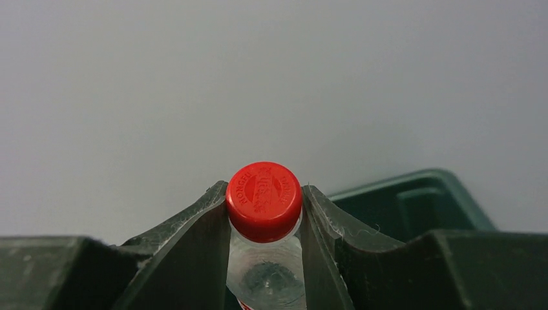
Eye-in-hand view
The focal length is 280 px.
Where along the depth axis is the red cap near (263, 192), counting from the camera?
[A] 0.04 metres [B] 0.07 metres [C] 0.18 metres [D] 0.11 metres
D

Estimate, in the real 3D scene, the distance from the spot at pixel (397, 217) to the red cap near (263, 192).
[A] 0.03 metres [B] 0.06 metres [C] 0.11 metres [D] 0.21 metres
D

What's the depth to the spot at pixel (156, 124)?
[A] 0.59 metres [B] 0.29 metres
B

distance from camera to the spot at pixel (330, 184)?
[A] 0.29 metres [B] 0.45 metres
A

In terms of distance from the camera, by what margin does the spot at pixel (55, 181) exceed the spot at pixel (312, 73)?
[A] 0.23 metres [B] 0.08 metres [C] 0.14 metres
B

How much distance separates the camera from the spot at pixel (397, 217)?
[A] 0.44 metres [B] 0.27 metres
B

